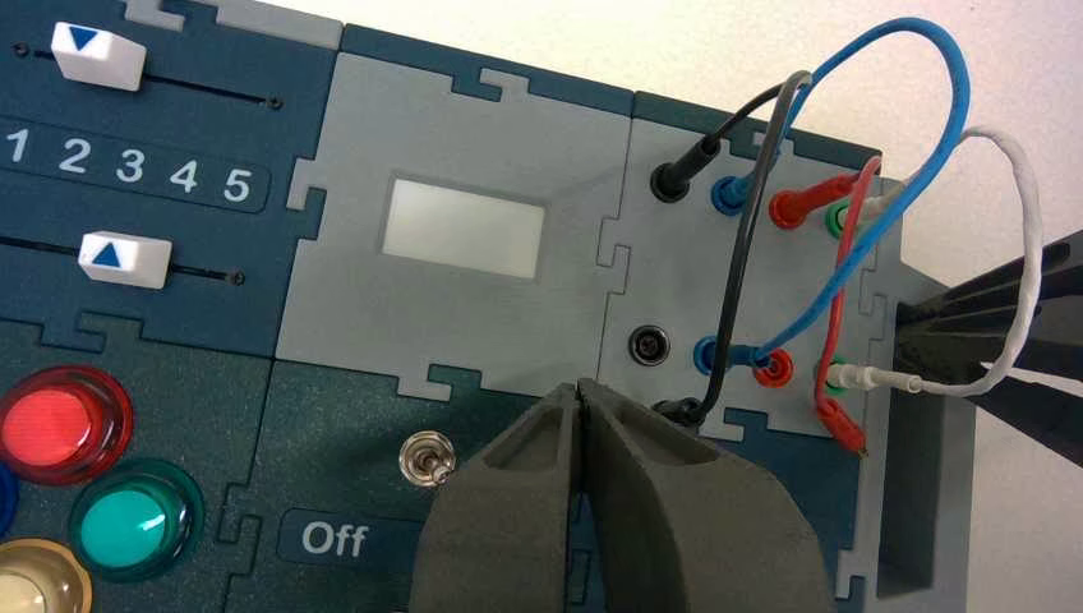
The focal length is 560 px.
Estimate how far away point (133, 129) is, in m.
0.159
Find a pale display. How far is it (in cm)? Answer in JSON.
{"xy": [464, 226], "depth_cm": 17.4}
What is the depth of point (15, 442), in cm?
13.5
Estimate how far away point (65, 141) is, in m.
0.155
